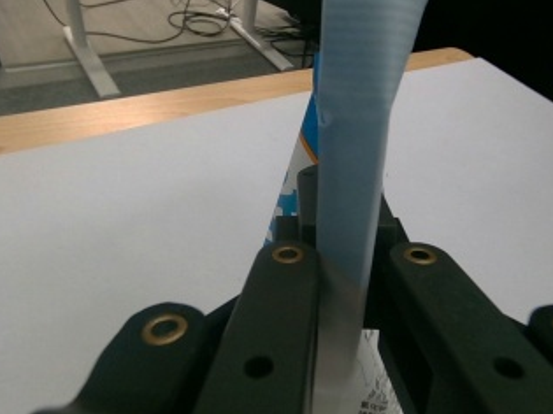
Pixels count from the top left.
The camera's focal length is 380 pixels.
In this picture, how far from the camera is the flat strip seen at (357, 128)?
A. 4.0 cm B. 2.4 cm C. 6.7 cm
C
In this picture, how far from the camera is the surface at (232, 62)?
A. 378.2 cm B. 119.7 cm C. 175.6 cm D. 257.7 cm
C
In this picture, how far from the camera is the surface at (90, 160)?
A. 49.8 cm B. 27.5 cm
B
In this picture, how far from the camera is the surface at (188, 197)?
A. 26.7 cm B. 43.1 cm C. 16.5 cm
A
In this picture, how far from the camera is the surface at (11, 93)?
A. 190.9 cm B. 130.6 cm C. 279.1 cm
B
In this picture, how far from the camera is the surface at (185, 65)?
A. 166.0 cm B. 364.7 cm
A
